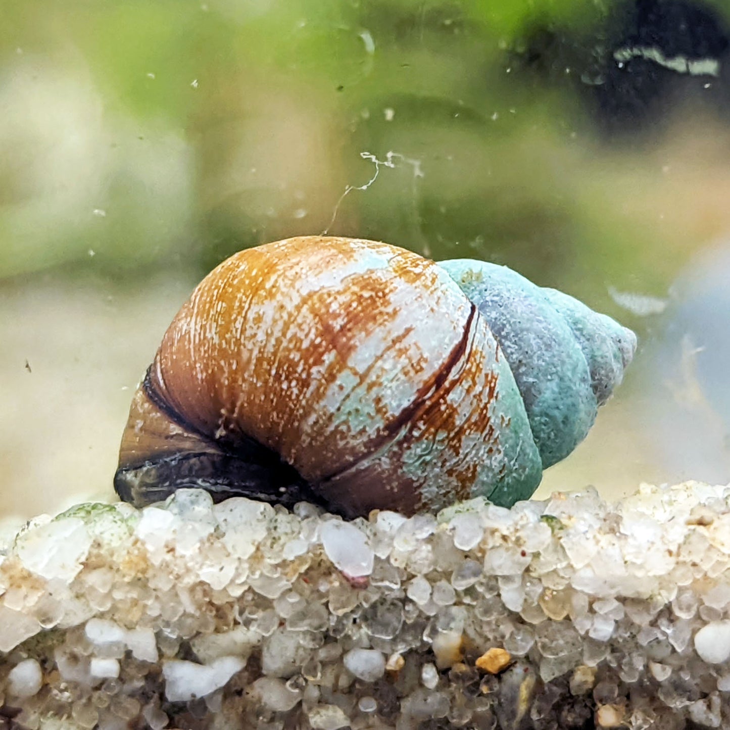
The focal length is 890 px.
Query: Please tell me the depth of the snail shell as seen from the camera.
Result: From the viewpoint of this photo, the snail shell is 0.041 meters away.
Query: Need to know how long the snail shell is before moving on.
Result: The length of the snail shell is about 0.024 meters.
